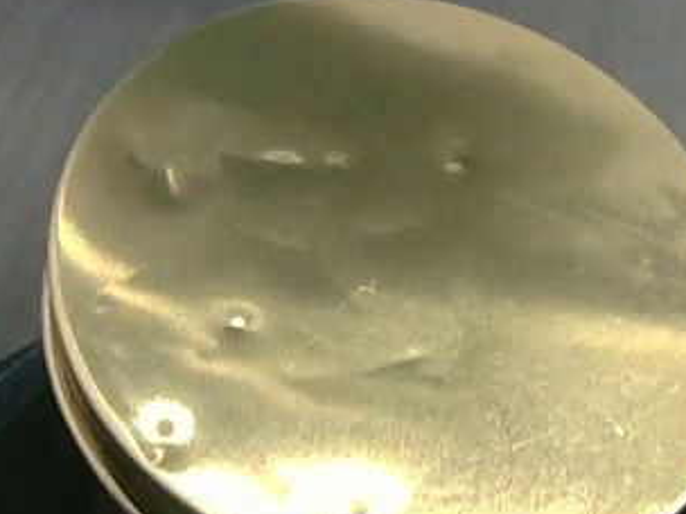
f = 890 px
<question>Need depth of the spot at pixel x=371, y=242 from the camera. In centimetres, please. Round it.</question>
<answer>10 cm.</answer>
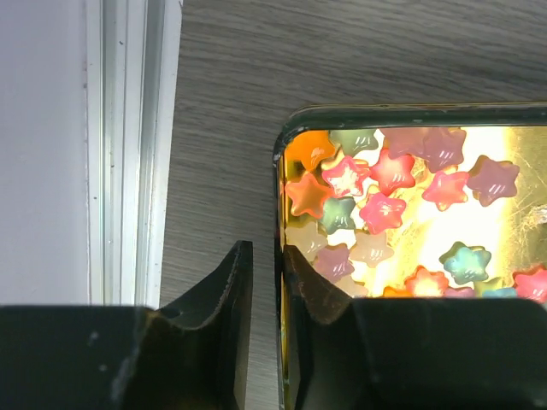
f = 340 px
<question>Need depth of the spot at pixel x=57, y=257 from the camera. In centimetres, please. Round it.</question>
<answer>20 cm.</answer>
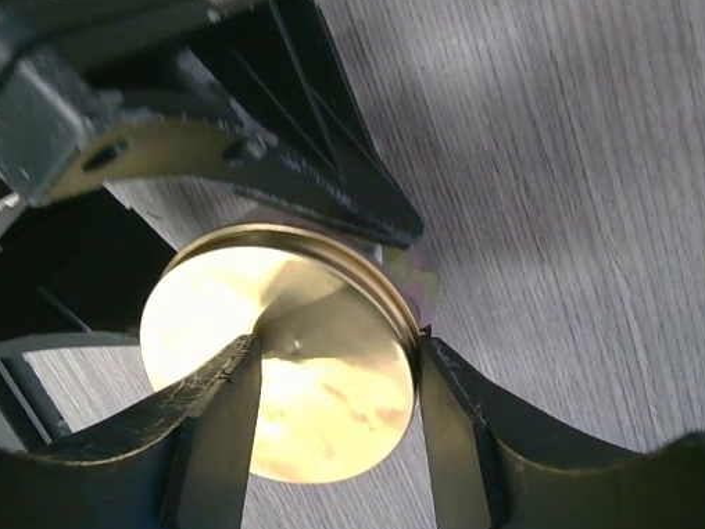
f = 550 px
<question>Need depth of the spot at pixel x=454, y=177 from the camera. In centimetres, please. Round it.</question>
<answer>19 cm.</answer>
